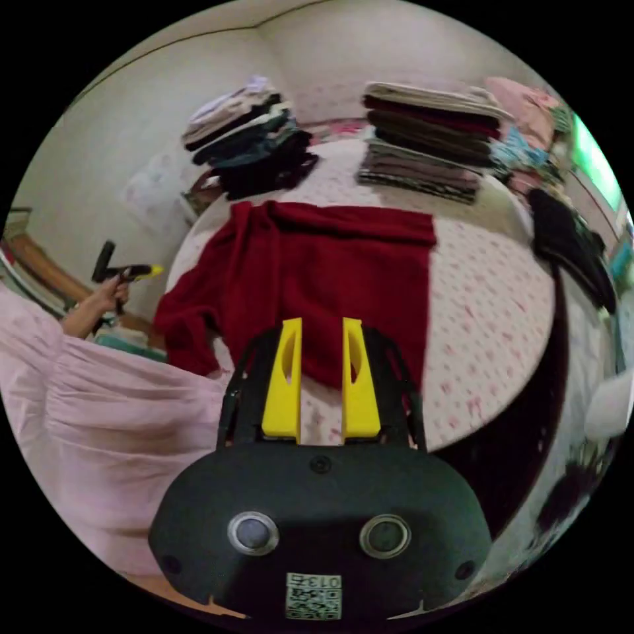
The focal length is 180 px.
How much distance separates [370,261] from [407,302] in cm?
10.3

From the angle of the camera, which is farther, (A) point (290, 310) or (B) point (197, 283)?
(B) point (197, 283)

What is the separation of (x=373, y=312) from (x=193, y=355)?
37.0 centimetres

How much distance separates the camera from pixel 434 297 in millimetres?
273

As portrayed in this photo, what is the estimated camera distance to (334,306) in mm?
300

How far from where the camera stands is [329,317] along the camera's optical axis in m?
0.292

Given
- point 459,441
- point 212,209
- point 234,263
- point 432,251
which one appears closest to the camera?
point 459,441

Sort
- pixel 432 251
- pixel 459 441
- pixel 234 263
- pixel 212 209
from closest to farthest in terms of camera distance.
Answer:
pixel 459 441 < pixel 432 251 < pixel 234 263 < pixel 212 209

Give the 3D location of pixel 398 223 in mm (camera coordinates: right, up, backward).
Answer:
(173, 211, -344)

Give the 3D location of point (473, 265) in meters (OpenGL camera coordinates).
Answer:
(0.301, 0.108, -0.273)

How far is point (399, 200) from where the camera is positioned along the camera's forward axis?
0.394 meters

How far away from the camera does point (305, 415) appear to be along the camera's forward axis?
256mm

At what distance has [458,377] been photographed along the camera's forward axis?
215 millimetres

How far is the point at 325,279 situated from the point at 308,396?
0.199m

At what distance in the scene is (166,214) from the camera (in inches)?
50.57

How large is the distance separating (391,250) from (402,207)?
6.90 inches

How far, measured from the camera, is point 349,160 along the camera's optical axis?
563 millimetres

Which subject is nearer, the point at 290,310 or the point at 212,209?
the point at 290,310

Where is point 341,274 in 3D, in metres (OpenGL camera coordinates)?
(0.042, 0.085, -0.324)

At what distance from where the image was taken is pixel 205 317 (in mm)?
370

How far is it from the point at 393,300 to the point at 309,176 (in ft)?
1.957

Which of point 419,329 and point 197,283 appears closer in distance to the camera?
point 419,329

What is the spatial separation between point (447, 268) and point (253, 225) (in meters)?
0.472
